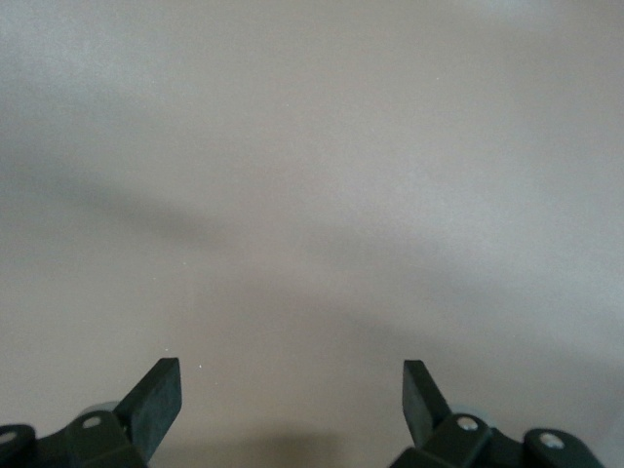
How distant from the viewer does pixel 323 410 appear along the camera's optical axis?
0.398 metres

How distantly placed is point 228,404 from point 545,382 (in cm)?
36.2

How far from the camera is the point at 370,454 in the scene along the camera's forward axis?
421 millimetres

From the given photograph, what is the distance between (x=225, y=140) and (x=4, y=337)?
0.851ft

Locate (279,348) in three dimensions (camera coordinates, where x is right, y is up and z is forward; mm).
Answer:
(-35, -109, 373)

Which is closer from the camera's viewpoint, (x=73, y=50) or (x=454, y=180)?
(x=73, y=50)

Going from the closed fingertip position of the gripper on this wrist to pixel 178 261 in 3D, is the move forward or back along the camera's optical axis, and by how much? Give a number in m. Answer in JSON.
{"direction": "forward", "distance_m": 0.174}

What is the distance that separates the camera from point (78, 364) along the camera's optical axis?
0.344m

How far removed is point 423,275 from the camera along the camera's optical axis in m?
0.382

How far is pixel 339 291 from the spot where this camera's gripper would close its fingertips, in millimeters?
209

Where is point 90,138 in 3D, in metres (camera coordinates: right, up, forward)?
(-0.183, 0.081, 0.305)

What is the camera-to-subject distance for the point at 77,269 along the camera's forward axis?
0.326 meters

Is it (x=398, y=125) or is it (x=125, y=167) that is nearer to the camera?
(x=125, y=167)

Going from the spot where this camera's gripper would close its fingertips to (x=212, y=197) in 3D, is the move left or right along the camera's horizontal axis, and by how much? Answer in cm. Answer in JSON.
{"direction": "left", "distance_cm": 8.0}

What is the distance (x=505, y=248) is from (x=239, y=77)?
308 millimetres

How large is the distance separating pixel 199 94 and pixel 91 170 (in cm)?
10.9

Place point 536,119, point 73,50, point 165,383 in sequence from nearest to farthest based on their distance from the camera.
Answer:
point 165,383 < point 73,50 < point 536,119

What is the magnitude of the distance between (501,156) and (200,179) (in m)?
0.286

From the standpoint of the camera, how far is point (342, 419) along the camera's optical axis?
0.404 meters

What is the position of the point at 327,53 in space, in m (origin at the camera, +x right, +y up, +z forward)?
(0.010, 0.158, 0.320)

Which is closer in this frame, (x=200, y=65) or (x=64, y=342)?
(x=200, y=65)

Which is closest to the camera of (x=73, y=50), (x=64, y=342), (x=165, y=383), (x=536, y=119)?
(x=165, y=383)

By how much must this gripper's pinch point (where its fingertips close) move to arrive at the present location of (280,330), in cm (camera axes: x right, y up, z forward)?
(-2.4, -2.7, 20.5)

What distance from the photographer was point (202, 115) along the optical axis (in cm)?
31.5

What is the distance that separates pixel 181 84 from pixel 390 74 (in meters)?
0.178

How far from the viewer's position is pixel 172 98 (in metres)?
0.309

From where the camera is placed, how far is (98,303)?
0.335 metres
